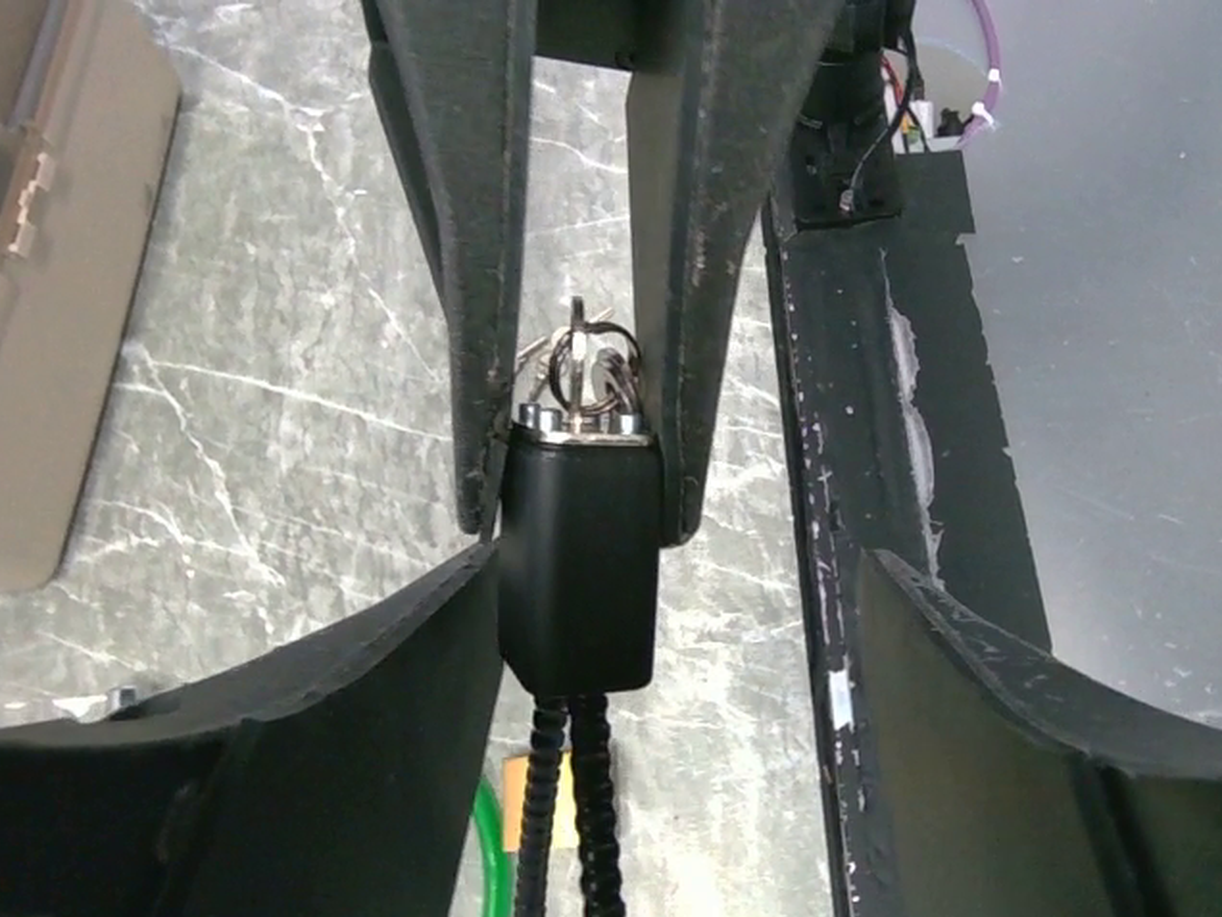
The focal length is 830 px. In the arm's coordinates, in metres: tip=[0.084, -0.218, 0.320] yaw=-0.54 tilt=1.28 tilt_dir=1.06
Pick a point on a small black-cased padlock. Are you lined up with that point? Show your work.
Small black-cased padlock: pixel (577, 556)
Spot straight below the gripper: (686, 564)
Offset right in the picture ≈ -0.005 m
Offset up in the picture ≈ -0.013 m
Picture right, in the arm's axes = (cos(yaw), sin(yaw)) = (cos(-0.54), sin(-0.54)) = (0.858, -0.514)
Picture up, in the arm's axes = (-sin(yaw), cos(yaw)) = (0.514, 0.858)
Move = offset right × picture right + offset up × picture up = -0.005 × (0.858, -0.514) + (-0.013) × (0.514, 0.858) = (-0.011, -0.009) m
Target = tip + move = (0.084, -0.218) + (-0.011, -0.009) = (0.073, -0.227) m
Length of the move = √((-0.011)² + (-0.009)²) = 0.014 m
Lined up (within 0.02 m)? 0.014 < 0.02, so yes
